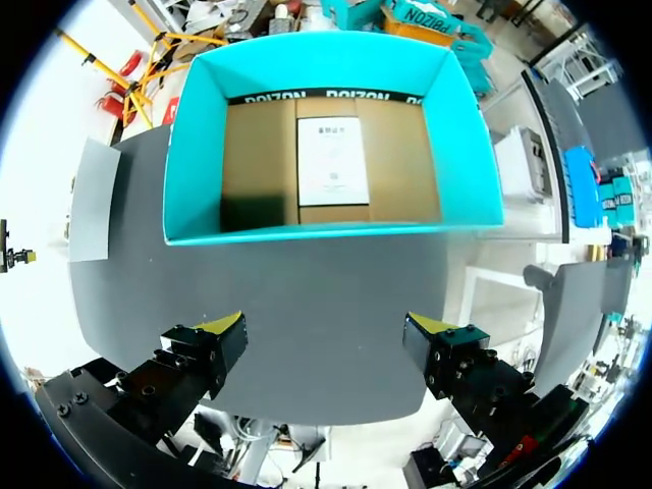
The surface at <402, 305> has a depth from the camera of 35.3 centimetres.
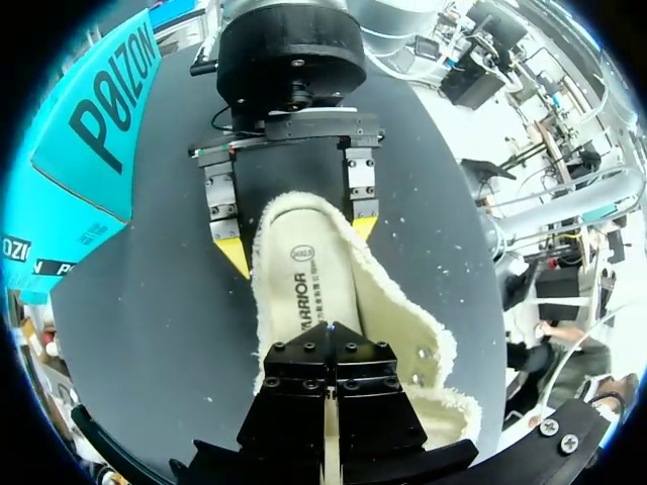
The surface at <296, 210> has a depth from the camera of 15.1 centimetres.
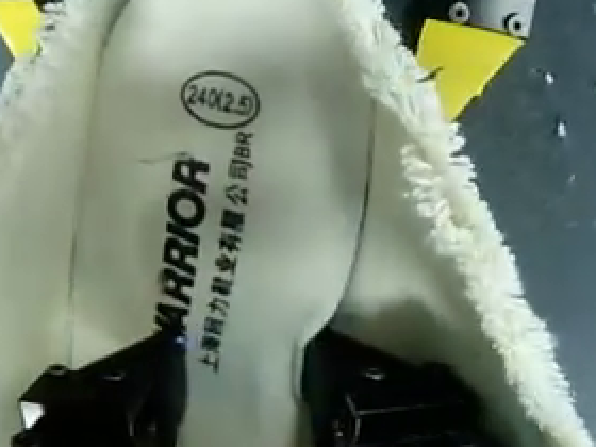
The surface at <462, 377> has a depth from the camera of 7.7 centimetres.
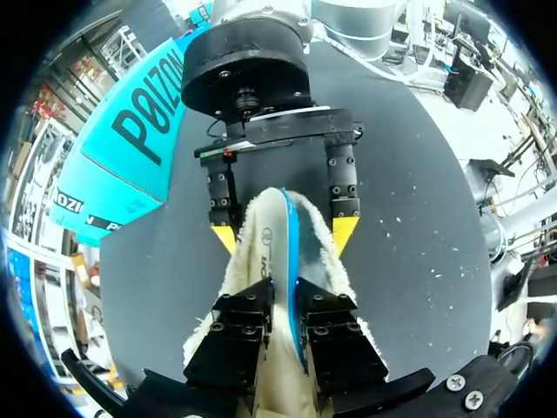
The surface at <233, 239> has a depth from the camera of 15.0 centimetres.
